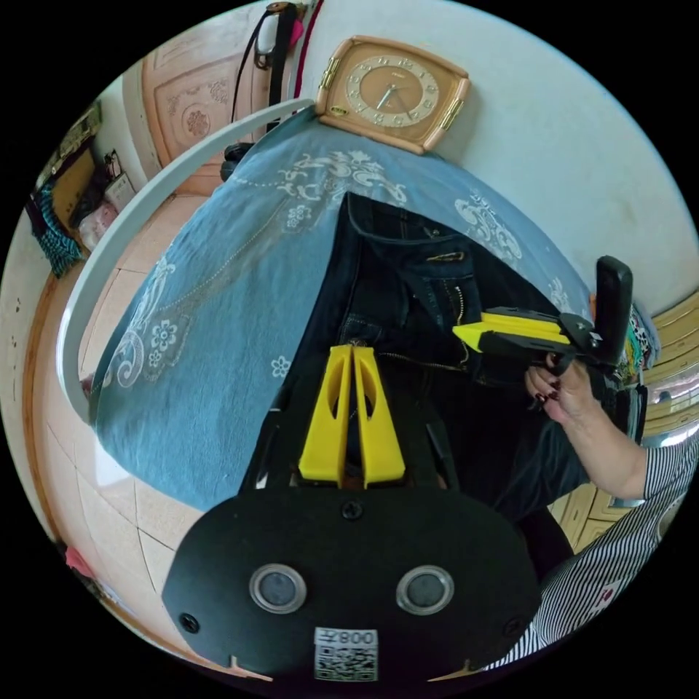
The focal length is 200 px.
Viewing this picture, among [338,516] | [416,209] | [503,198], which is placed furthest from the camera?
[503,198]

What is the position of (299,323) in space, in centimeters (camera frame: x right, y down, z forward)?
(-8.1, -4.7, 29.9)

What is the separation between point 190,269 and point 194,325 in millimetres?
110

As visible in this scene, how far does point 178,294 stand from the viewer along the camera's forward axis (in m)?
0.25

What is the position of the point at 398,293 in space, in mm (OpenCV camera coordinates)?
(79, -107, 342)

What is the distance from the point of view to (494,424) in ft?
1.14

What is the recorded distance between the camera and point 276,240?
12.70 inches

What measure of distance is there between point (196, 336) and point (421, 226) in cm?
52.1

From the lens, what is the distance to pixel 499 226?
577 mm

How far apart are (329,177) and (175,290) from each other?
45.4 centimetres

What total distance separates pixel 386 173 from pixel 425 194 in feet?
0.46

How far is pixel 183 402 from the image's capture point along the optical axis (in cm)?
22.4

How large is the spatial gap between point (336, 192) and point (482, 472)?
2.259 ft

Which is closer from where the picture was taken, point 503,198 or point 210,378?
point 210,378

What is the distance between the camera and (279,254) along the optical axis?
31.8 cm

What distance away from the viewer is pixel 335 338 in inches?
11.79

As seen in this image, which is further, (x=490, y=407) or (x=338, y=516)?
(x=490, y=407)

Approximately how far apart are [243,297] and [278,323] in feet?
0.24

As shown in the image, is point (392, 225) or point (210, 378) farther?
point (392, 225)

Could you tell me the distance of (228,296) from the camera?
277 mm

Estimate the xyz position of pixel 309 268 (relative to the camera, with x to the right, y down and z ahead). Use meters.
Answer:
(-0.075, -0.148, 0.327)

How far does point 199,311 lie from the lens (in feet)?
0.85

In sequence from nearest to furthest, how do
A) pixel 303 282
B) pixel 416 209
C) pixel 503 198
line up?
pixel 303 282 → pixel 416 209 → pixel 503 198
